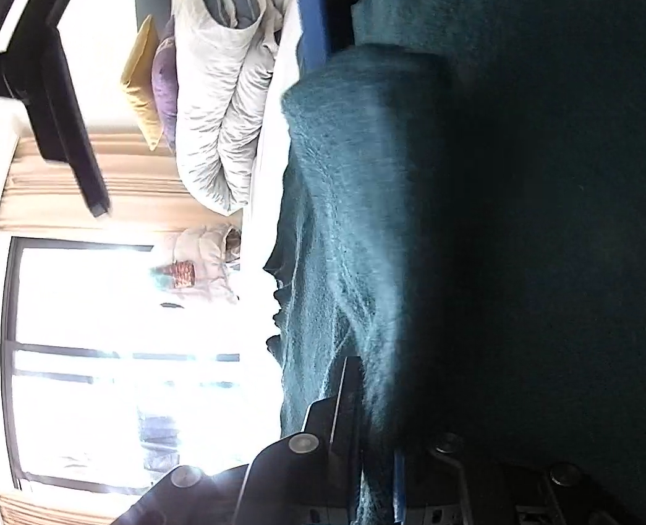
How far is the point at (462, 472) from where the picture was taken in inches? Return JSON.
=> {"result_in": 2.6}
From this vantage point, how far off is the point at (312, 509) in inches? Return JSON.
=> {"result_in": 2.6}
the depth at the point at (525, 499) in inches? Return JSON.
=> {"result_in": 2.3}
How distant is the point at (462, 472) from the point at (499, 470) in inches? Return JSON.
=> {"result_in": 0.3}
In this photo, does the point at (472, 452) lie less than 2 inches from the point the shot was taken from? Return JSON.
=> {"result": false}
